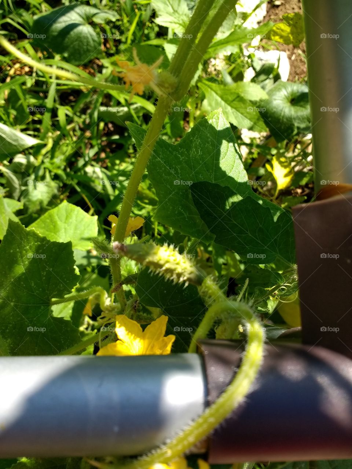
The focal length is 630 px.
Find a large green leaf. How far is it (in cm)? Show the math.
Pixel: (193, 167)
Endpoints: (166, 224), (226, 121)
Size in the image = √((226 − 166)² + (224 − 121)²) = 119 px
Actual size ≈ 6.8 cm
Distance = focal length × actual size / size in the image = 630 × 6.8 / 119 = 36.0 cm
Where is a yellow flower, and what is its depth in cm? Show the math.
Pixel: (140, 338)
Endpoints: (100, 349), (173, 336)
Size in the image = √((173 − 100)² + (349 − 336)²) = 74 px
Actual size ≈ 3.4 cm
Distance = focal length × actual size / size in the image = 630 × 3.4 / 74 = 28.9 cm
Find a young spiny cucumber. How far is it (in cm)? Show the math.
Pixel: (163, 261)
Endpoints: (113, 243), (204, 277)
Size in the image = √((204 − 113)² + (277 − 243)²) = 97 px
Actual size ≈ 3.7 cm
Distance = focal length × actual size / size in the image = 630 × 3.7 / 97 = 24.0 cm
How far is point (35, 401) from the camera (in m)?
0.204
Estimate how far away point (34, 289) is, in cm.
35.6
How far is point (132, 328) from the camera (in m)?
0.290
